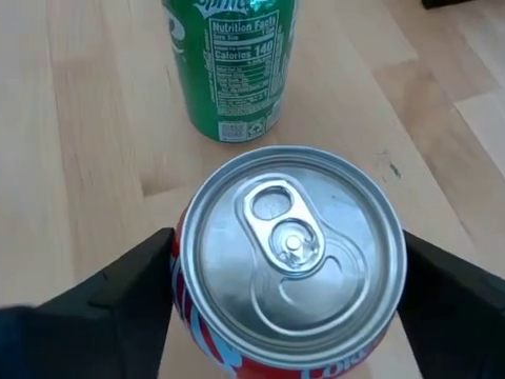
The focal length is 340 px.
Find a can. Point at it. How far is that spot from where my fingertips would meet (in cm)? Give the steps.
Where the fingertips would meet: pixel (287, 248), depth ~ 10.9 cm
Can: pixel (288, 257), depth ~ 8.2 cm
Ahead = object depth - fingertip depth = 8.2 - 10.9 = -2.7 cm
Right of the fingertips ~ -0.2 cm
Down from the fingertips ~ -0.2 cm
Straight-line distance = sqrt(ahead**2 + right**2 + down**2) = sqrt((-2.7)**2 + (-0.2)**2 + (-0.2)**2) = 2.7 cm
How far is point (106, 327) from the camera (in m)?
0.057
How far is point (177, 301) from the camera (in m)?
0.088
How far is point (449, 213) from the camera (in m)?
0.221
